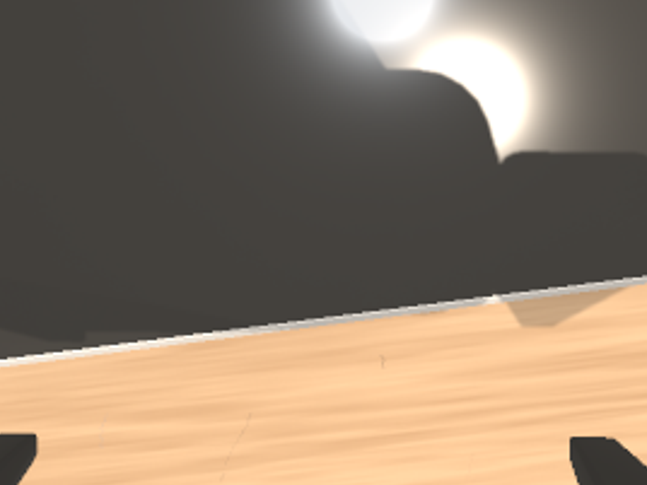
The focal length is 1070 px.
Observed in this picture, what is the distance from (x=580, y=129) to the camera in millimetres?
183

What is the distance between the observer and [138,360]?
20.9 cm

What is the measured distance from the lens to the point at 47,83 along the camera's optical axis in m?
0.188

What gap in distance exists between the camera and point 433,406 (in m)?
0.208

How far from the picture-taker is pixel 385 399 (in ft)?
0.682

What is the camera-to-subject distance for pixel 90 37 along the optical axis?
18.5cm

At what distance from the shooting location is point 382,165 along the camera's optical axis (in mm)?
188

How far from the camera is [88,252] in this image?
19.6cm

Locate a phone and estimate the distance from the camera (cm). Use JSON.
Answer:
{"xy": [298, 131], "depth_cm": 18.7}

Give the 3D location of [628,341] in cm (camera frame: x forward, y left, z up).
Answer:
(20.2, -5.8, -1.9)
